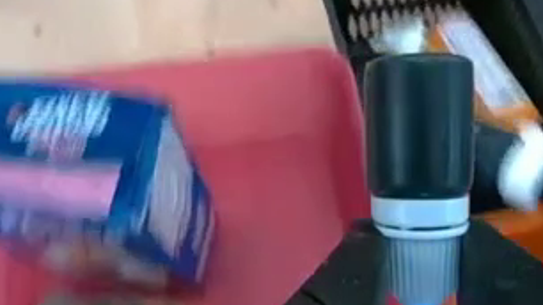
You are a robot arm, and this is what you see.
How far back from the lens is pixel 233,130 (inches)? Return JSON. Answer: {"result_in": 12.7}
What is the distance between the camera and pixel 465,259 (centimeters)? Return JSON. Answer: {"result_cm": 8.6}
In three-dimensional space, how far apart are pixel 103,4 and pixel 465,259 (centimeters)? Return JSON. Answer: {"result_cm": 32.8}
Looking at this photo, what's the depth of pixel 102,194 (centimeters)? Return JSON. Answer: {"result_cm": 18.1}
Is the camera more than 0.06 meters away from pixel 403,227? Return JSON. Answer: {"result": true}
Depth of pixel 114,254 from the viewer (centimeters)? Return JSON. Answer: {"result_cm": 22.4}
